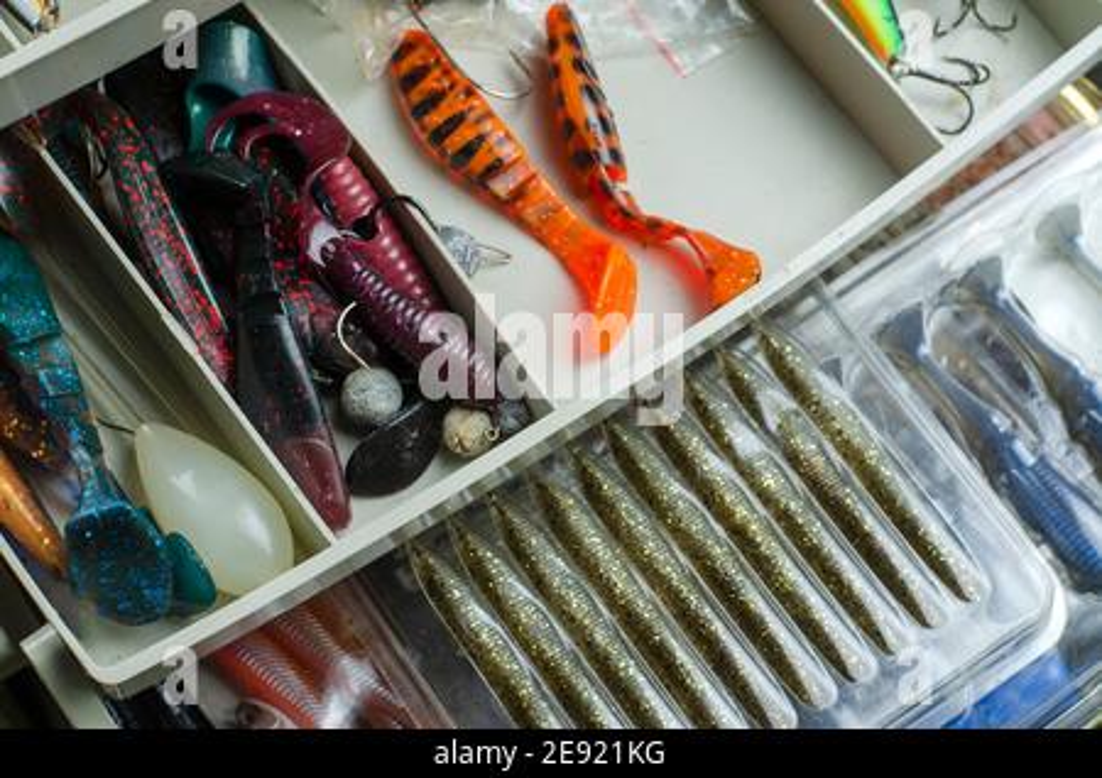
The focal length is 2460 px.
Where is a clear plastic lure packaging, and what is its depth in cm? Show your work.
Position in the image: (782, 563)
Edge pixels: (454, 519), (1056, 632)
Size in pixels = √((1056 − 454)² + (632 − 519)²) = 613 px
Real size ≈ 13.8 cm
Depth = focal length × real size / size in pixels = 2460 × 13.8 / 613 = 55.4 cm
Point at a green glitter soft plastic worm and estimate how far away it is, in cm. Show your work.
Position in the image: (721, 568)
Edge pixels: (610, 424), (826, 705)
Size in pixels = √((826 − 610)² + (705 − 424)²) = 354 px
Real size ≈ 7.9 cm
Depth = focal length × real size / size in pixels = 2460 × 7.9 / 354 = 54.9 cm
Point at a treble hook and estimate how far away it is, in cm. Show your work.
Position in the image: (951, 84)
Edge pixels: (892, 62), (970, 94)
Size in pixels = √((970 − 892)² + (94 − 62)²) = 84 px
Real size ≈ 2.0 cm
Depth = focal length × real size / size in pixels = 2460 × 2.0 / 84 = 58.6 cm
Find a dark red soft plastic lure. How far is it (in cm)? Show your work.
Position in the image: (157, 231)
Edge pixels: (91, 89), (228, 382)
Size in pixels = √((228 − 91)² + (382 − 89)²) = 323 px
Real size ≈ 7.0 cm
Depth = focal length × real size / size in pixels = 2460 × 7.0 / 323 = 53.3 cm
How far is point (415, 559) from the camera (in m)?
0.56
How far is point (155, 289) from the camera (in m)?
0.53
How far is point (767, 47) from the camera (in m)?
0.58
